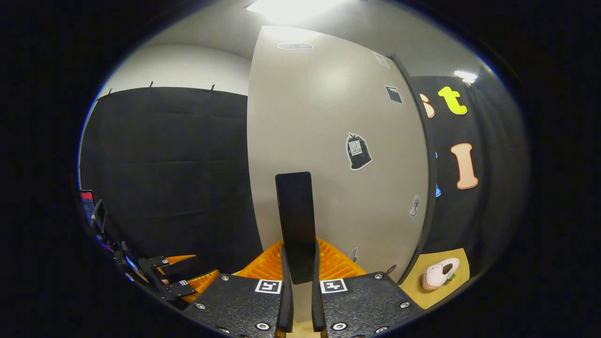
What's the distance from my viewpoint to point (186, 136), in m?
about 0.563 m
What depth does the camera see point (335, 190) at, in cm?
about 17.0 cm
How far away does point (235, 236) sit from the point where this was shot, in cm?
about 72.2 cm
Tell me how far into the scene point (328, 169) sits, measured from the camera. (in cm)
about 16.8 cm
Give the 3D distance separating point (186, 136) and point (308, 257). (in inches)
about 30.9 in
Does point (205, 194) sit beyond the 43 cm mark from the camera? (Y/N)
Y
